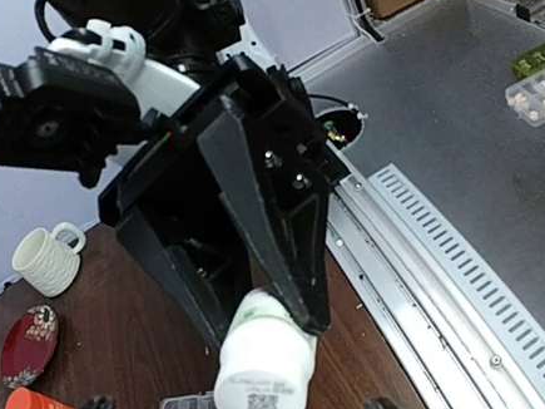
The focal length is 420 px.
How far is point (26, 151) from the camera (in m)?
0.120
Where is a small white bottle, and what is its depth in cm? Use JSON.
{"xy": [267, 359], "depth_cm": 10.8}
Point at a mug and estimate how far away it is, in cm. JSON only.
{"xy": [44, 260], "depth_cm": 64.6}
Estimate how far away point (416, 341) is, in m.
0.365
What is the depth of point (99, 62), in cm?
13.7
